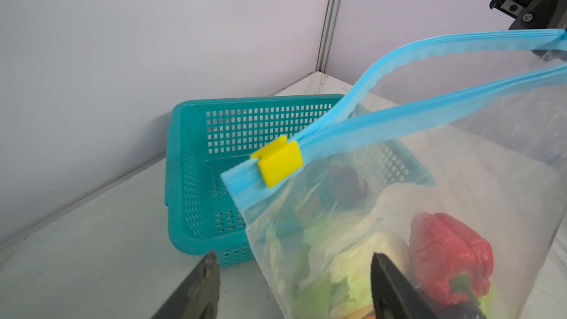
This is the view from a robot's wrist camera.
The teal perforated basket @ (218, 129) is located 38 centimetres from the end effector's fingertips.
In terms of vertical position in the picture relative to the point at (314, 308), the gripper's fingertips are further up.
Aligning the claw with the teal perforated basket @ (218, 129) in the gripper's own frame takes 14 centimetres left and 12 centimetres down.
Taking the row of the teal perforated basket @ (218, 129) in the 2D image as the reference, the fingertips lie below it.
